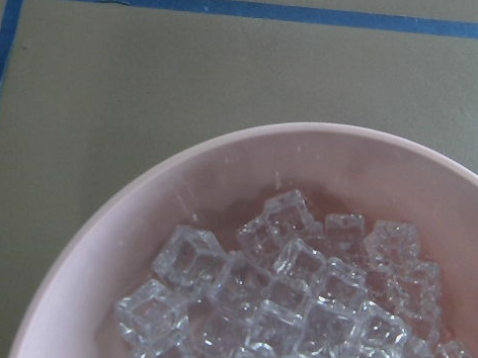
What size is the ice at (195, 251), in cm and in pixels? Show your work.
Real size: about 3.1 cm
Opposite edges: (172, 288), (209, 232)
Size in the image = sqrt((209 - 172)^2 + (288 - 232)^2) = 67 px
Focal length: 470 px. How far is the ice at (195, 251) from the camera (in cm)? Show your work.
Depth = focal length * real size / size in the image = 470 * 3.1 / 67 = 21.7 cm
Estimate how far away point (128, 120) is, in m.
0.27
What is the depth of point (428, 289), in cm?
21.8
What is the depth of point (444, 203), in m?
0.19
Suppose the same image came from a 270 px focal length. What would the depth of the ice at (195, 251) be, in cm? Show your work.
Depth = focal length * real size / size in the image = 270 * 3.1 / 67 = 12.5 cm
